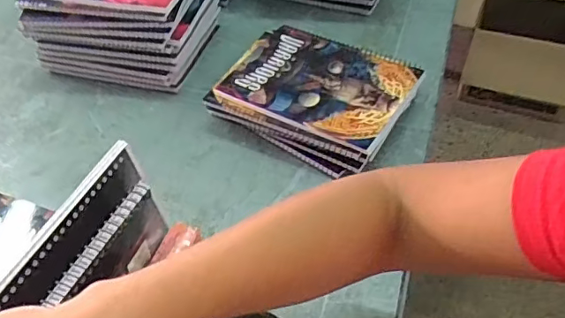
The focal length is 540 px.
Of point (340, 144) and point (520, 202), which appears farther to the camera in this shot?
point (340, 144)

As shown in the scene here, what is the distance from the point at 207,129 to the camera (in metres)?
0.640

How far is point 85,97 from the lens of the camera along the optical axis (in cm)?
69.8

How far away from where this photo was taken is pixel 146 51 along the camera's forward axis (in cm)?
65.8

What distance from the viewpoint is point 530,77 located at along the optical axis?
72.28 inches

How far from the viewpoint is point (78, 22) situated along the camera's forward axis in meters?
0.645

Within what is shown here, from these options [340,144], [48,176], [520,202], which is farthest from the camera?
[48,176]

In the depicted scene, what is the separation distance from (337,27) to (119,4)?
1.024 ft

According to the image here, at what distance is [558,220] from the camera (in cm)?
28.6

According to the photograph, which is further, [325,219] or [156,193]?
[156,193]

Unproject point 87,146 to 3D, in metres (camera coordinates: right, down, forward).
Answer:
(-0.231, -0.015, 0.642)

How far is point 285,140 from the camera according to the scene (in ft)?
1.988

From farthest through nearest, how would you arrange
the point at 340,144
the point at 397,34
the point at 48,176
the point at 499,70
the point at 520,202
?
the point at 499,70, the point at 397,34, the point at 48,176, the point at 340,144, the point at 520,202

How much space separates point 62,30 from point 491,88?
154.4 centimetres

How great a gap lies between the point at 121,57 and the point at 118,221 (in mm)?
391

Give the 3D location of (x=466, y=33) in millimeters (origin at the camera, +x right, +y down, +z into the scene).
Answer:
(686, -469, 2016)

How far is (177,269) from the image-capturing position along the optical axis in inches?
11.00

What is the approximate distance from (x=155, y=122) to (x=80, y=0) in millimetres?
166

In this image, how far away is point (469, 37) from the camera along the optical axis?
6.779 feet

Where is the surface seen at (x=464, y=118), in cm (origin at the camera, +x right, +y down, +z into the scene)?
(65.3, -14.4, 193.6)

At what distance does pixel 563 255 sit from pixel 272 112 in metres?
0.363

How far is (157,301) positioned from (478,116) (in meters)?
1.830

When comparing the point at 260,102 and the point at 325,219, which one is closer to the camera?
the point at 325,219
